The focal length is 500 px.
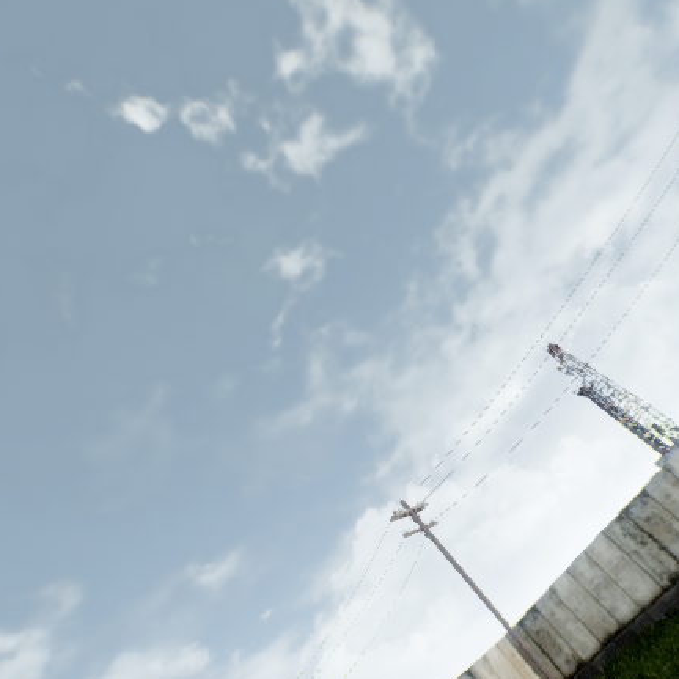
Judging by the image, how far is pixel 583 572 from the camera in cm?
1932

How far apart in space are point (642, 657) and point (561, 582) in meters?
5.53

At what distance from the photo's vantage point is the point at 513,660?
20.6 m

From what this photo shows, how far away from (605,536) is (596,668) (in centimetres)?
550

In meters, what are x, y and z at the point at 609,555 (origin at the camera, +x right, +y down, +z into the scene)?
(10.88, 8.73, 18.65)

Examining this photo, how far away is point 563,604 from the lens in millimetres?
19819

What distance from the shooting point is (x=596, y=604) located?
61.9ft

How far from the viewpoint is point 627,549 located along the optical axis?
18.2m

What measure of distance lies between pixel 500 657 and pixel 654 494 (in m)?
9.87

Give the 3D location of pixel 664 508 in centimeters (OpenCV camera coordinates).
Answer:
(1230, 640, 1738)

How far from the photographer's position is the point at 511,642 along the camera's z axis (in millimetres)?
21379

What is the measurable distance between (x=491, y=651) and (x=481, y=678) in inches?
62.8

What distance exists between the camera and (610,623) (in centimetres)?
1843

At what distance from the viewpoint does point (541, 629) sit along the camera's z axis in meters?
20.4

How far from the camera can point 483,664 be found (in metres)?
19.8

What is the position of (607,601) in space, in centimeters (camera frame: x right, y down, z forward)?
(1084, 1060, 1858)
